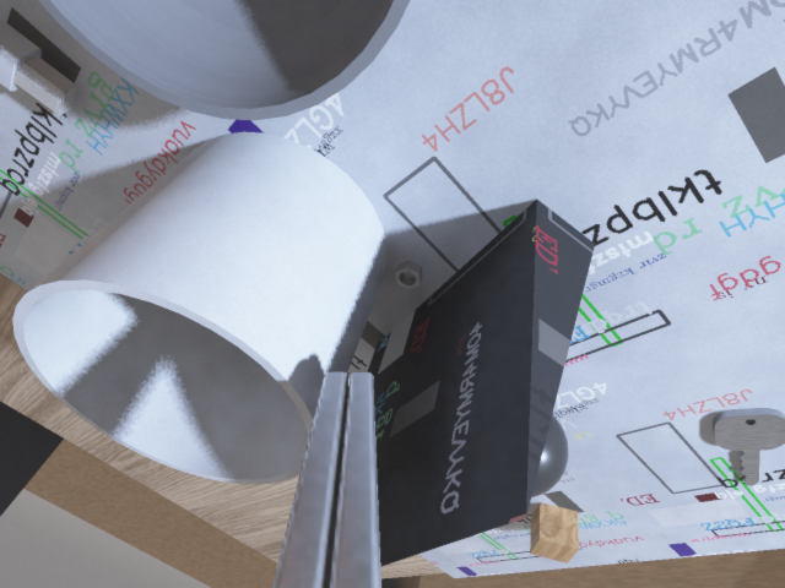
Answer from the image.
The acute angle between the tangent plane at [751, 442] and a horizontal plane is 0°.
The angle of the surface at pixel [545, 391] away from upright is 0°.
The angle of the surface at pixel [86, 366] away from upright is 0°.
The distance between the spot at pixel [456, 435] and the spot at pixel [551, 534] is 20.0 cm.
